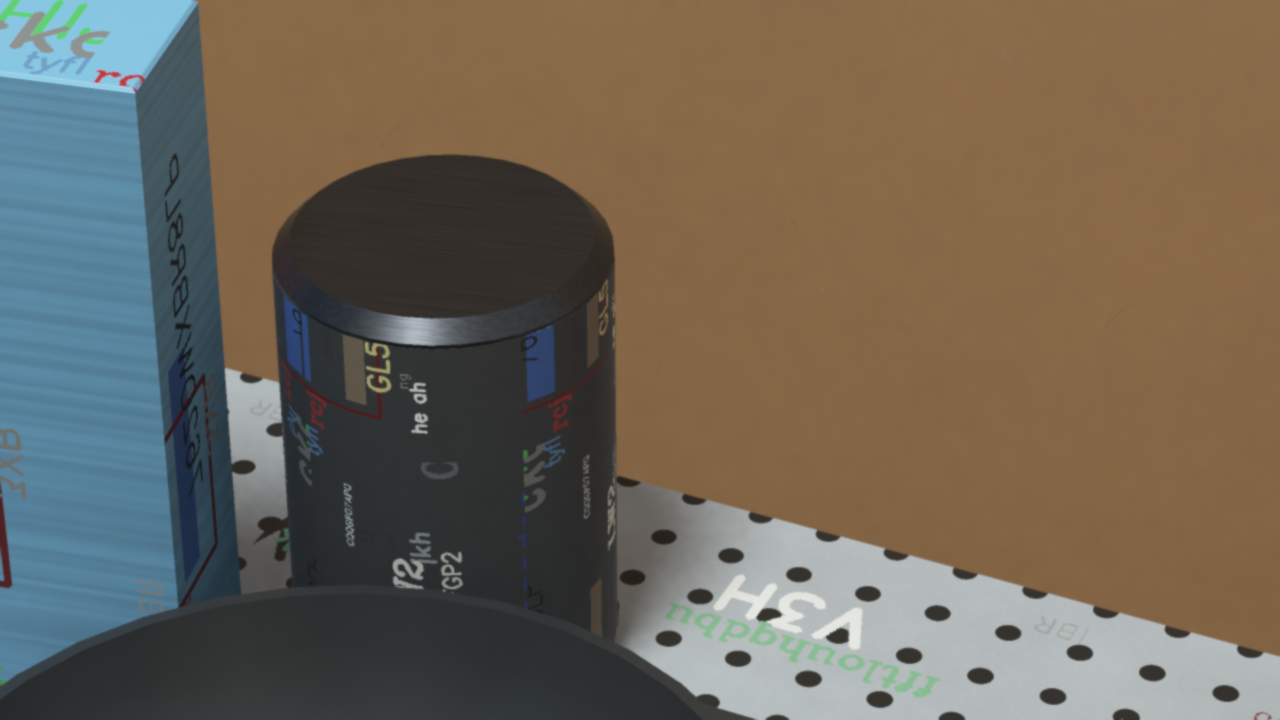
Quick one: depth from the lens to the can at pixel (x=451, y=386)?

Approximately 0.868m.

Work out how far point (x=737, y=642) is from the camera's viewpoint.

Approximately 0.950m.

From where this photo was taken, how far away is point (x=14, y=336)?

Approximately 0.847m.

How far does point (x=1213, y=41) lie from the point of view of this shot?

Approximately 1.116m.

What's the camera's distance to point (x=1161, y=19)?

Approximately 1.120m.

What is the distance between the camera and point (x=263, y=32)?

Approximately 1.261m.

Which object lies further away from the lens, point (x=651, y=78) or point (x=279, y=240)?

Point (x=651, y=78).

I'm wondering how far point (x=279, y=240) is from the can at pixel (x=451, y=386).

Approximately 0.056m.

